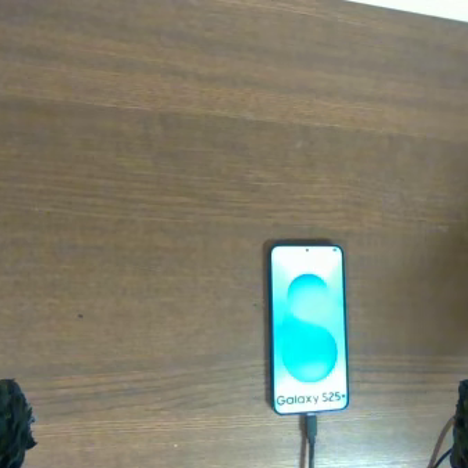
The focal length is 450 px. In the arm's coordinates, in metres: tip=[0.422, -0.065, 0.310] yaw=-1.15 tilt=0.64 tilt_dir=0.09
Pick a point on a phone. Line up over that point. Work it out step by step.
Phone: at (306, 269)
Where the gripper would land: (163, 338)
Error right in the image ≈ 0.133 m
Error up in the image ≈ 0.065 m
Image right, in the arm's axes = (cos(yaw), sin(yaw)) = (cos(-1.15), sin(-1.15)) = (0.408, -0.913)
Image up, in the arm's axes = (-sin(yaw), cos(yaw)) = (0.913, 0.408)
Move = error right · image right + error up · image up = 0.133 · (0.408, -0.913) + 0.065 · (0.913, 0.408) = (0.114, -0.095) m
Goal = tip + move = (0.422, -0.065) + (0.114, -0.095) = (0.536, -0.160) m
Distance to move = √(0.114² + (-0.095)²) = 0.148 m
Lined up already (within 0.02 m)? 0.148 ≥ 0.02, so no
